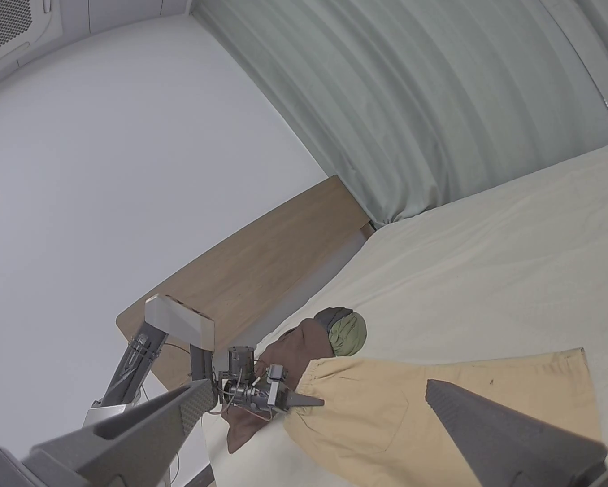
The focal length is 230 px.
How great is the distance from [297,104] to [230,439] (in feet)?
5.649

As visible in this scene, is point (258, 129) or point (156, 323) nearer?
point (156, 323)

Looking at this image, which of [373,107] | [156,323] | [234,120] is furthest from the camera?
[234,120]

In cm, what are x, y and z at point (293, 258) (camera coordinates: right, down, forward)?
(-5.4, 8.1, 123.5)

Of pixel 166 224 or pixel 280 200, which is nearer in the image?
pixel 166 224

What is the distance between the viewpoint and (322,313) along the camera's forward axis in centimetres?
74.3

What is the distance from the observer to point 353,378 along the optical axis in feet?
1.283

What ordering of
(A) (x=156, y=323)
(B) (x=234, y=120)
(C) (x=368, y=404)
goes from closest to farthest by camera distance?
(C) (x=368, y=404)
(A) (x=156, y=323)
(B) (x=234, y=120)

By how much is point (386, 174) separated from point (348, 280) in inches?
28.32

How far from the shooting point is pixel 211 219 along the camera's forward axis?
3.785 feet

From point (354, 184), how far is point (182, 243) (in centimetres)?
109.6

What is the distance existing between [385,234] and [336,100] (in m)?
0.844

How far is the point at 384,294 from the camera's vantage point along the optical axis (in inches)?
27.79

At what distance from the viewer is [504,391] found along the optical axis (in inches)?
7.77

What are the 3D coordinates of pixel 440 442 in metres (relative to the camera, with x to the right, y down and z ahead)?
(0.171, 0.247, 0.200)

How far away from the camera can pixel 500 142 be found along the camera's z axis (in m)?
0.796

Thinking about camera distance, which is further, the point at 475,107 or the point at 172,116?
the point at 172,116

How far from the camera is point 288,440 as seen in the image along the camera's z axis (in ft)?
1.262

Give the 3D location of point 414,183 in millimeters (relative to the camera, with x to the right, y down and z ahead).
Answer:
(615, -348, 1217)

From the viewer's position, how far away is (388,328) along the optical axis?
21.02 inches

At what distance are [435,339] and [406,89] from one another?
45.69 inches

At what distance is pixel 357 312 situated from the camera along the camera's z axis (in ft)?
2.278

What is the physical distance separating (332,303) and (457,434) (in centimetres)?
85.4
